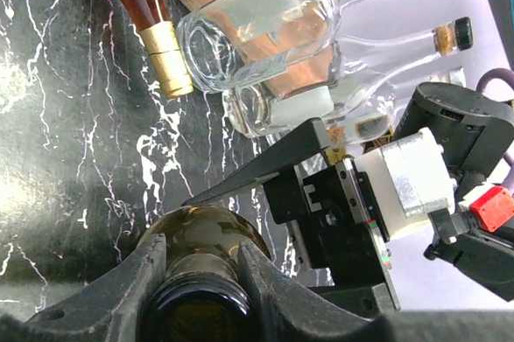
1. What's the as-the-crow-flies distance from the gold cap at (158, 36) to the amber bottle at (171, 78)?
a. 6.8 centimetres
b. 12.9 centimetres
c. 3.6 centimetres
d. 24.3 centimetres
c. 3.6 centimetres
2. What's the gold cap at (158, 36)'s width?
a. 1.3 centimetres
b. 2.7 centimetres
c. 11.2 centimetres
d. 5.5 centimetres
b. 2.7 centimetres
